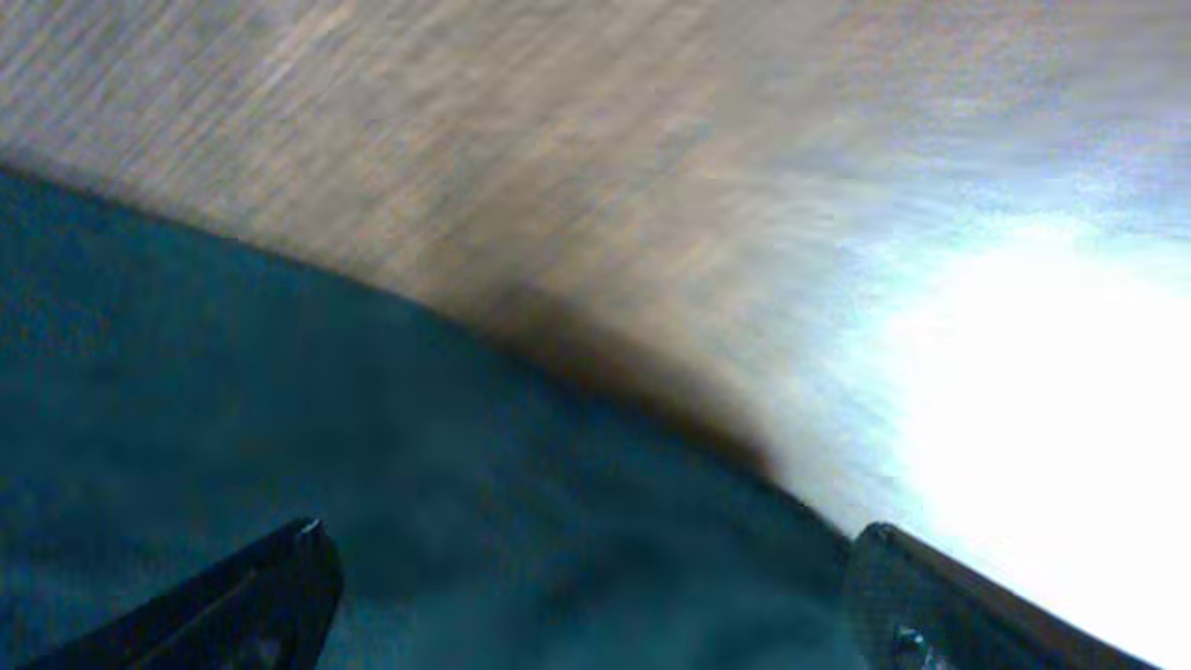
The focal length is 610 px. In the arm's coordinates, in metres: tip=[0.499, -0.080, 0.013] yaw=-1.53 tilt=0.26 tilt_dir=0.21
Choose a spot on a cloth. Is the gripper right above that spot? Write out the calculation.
Cloth: pixel (373, 464)
Where the gripper would land: (594, 501)
Gap right in the image ≈ -0.043 m
Gap up in the image ≈ 0.007 m
Image right, in the arm's axes = (cos(yaw), sin(yaw)) = (cos(-1.53), sin(-1.53)) = (0.041, -0.999)
Image up, in the arm's axes = (-sin(yaw), cos(yaw)) = (0.999, 0.041)
Move = gap right · image right + gap up · image up = -0.043 · (0.041, -0.999) + 0.007 · (0.999, 0.041) = (0.005, 0.043) m
Target = tip + move = (0.499, -0.080) + (0.005, 0.043) = (0.504, -0.037) m
Distance to move = √(0.005² + 0.043²) = 0.043 m
Lined up (within 0.02 m)? 0.043 ≥ 0.02, so no
